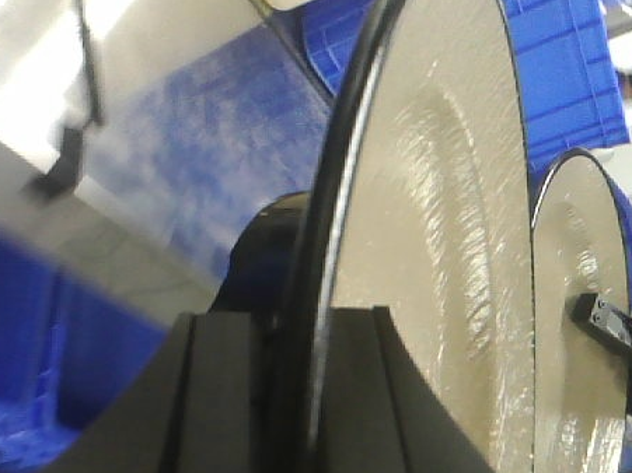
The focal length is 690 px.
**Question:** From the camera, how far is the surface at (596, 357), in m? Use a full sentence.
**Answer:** Along the camera's viewing axis, the surface at (596, 357) is 0.454 metres out.

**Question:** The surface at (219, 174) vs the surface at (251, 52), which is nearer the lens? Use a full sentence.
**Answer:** Checking the surface at (219, 174) against the surface at (251, 52), the one with less depth is the surface at (219, 174).

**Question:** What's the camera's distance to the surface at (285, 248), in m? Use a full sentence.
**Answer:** Looking through the camera, the surface at (285, 248) is about 0.207 metres away.

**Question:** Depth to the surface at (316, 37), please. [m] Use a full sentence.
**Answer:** The camera depth at the surface at (316, 37) is 0.839 metres.

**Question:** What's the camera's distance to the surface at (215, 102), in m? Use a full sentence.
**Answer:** In this image, the depth of the surface at (215, 102) is roughly 0.578 metres.

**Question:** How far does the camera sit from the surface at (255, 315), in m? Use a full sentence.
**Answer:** Looking through the camera, the surface at (255, 315) is about 0.111 metres away.

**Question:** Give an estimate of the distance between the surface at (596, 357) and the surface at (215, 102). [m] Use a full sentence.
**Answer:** The segment joining the surface at (596, 357) and the surface at (215, 102) has a length of 0.344 metres.

